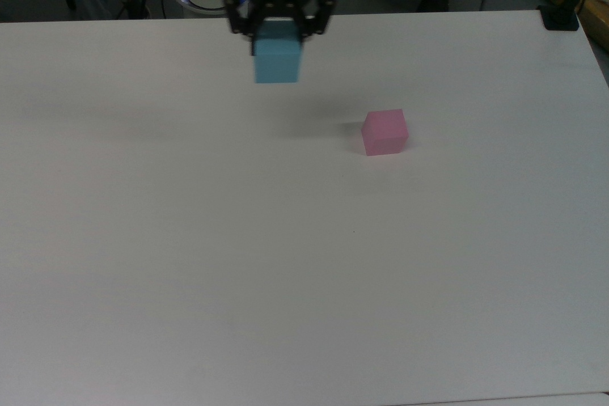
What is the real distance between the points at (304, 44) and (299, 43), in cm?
1.0
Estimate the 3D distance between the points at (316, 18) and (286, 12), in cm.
5.0
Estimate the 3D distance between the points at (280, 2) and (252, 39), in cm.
7.1
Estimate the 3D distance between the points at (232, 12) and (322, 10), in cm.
11.3
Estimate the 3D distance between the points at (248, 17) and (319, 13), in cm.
9.5
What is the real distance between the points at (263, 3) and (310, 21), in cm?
8.0
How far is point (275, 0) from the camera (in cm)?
62.1
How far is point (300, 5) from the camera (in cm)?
62.7
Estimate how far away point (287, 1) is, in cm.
61.5
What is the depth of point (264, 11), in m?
0.627
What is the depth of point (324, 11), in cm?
63.4
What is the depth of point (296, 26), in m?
0.650
